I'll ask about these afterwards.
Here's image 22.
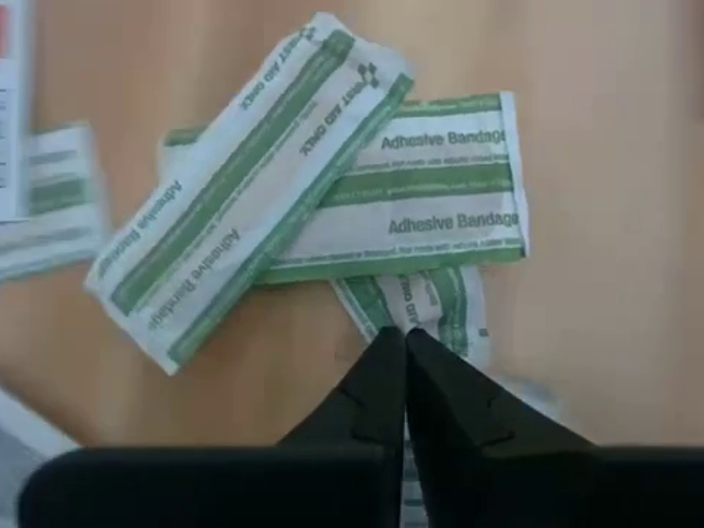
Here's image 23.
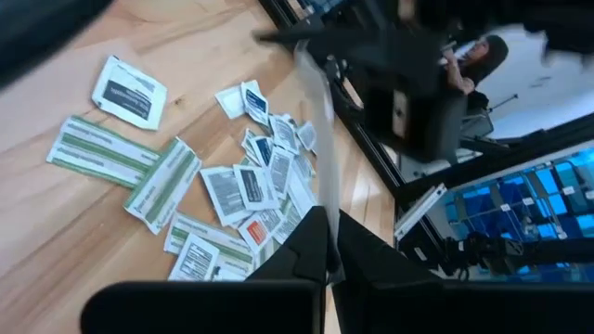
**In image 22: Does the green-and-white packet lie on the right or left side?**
left

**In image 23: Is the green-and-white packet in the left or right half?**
left

